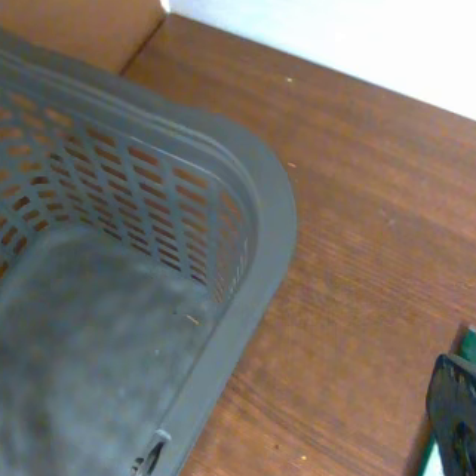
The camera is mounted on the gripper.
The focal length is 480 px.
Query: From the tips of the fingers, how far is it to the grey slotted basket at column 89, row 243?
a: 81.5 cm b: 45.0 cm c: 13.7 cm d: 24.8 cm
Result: b
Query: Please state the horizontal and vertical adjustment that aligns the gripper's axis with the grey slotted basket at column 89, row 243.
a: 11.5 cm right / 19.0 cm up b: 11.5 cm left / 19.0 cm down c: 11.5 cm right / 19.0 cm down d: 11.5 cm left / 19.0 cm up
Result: b
